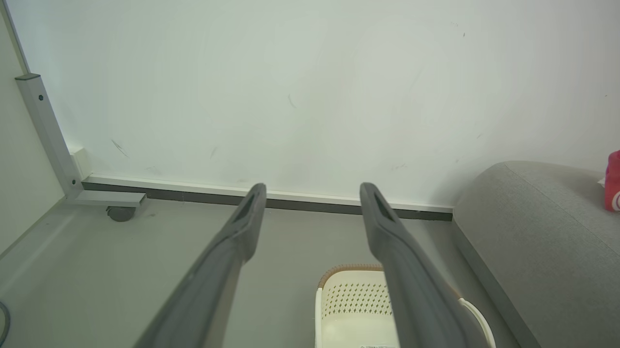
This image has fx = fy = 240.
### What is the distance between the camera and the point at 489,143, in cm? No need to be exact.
75 cm

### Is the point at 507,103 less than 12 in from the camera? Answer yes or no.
no

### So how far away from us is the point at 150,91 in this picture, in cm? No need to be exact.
59 cm

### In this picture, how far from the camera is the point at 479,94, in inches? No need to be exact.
26 in

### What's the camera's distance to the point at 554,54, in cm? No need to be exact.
61 cm

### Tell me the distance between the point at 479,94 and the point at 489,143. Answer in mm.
182 mm

